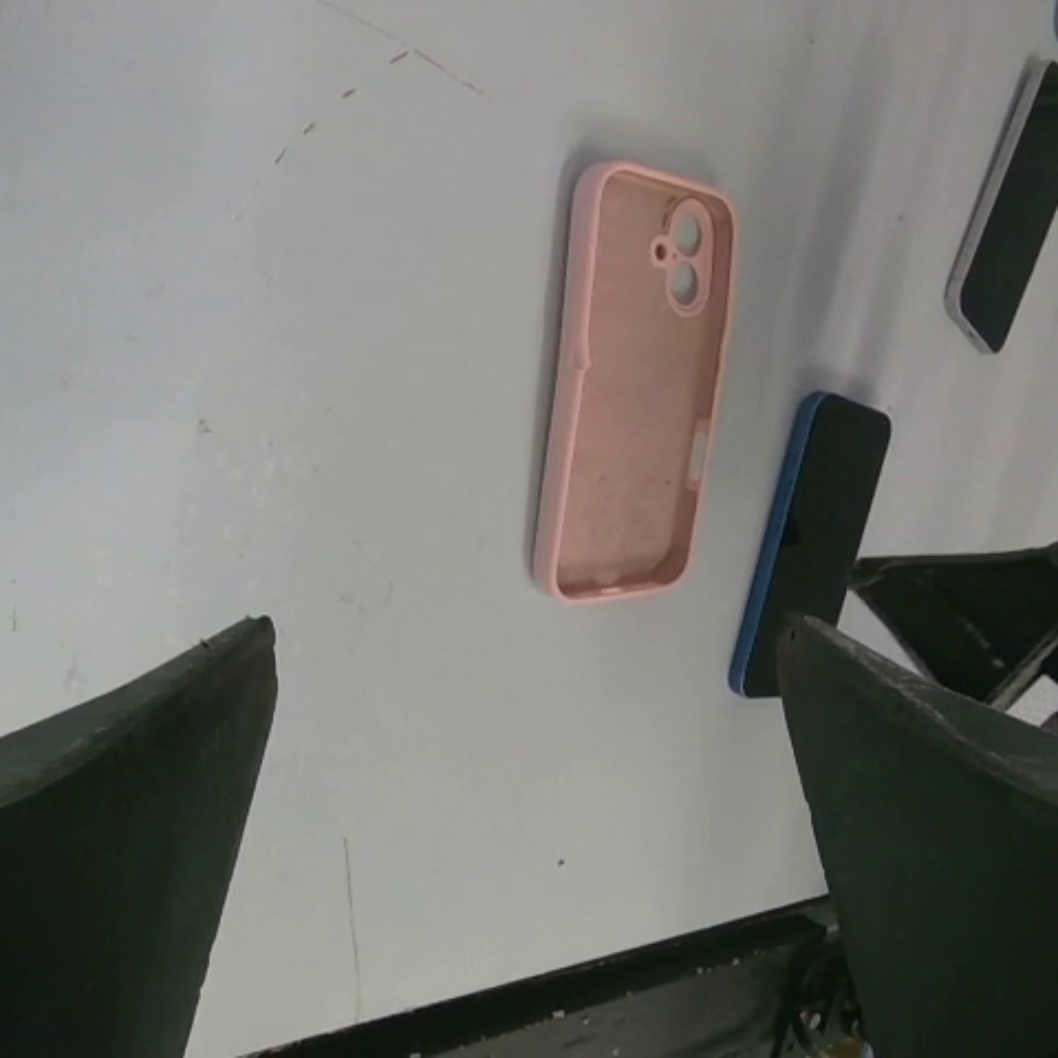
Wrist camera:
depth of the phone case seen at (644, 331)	31.4 centimetres
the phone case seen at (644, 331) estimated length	15.2 centimetres
